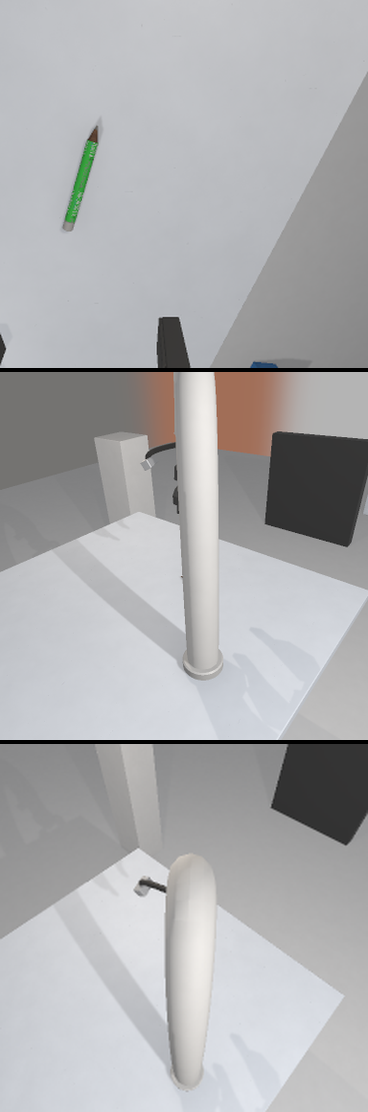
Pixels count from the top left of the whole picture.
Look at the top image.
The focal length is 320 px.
**Question:** Need the farther of the spot at (x=274, y=228) and the marker at (x=81, y=180) from the camera. Answer in a sentence.
**Answer:** The spot at (x=274, y=228) lies farther out.

**Question:** Along the viewing direction, how far away is the spot at (x=335, y=5)? Tell me briefly.
**Answer:** Estimated at 373 millimeters.

**Question:** The spot at (x=307, y=323) is how far from the camera? Tell me briefly.
**Answer:** 1874 millimeters or so.

**Question:** How much distance lies between the spot at (x=307, y=323) and the marker at (x=81, y=180), point to point? Answer in a sentence.
**Answer:** I'd say 1921 millimeters.

**Question:** For this image, is the camera closer to the spot at (x=257, y=6) or not, when compared with the spot at (x=211, y=337)? Write 1 for yes and 0 for no.
**Answer:** 1

